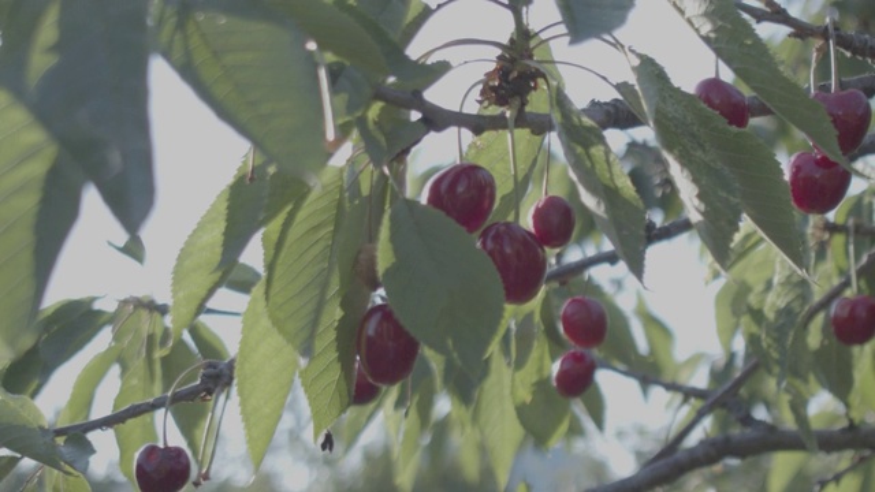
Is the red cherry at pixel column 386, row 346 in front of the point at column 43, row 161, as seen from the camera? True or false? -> False
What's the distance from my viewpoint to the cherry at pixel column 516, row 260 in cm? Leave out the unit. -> 59.4
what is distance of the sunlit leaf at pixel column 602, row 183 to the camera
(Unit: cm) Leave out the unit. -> 54.8
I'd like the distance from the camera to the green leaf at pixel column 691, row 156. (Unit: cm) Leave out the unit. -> 52.5
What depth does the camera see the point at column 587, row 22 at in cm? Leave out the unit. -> 46.4
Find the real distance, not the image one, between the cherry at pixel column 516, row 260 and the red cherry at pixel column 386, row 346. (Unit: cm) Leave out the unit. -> 4.5
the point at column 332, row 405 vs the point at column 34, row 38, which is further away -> point at column 332, row 405
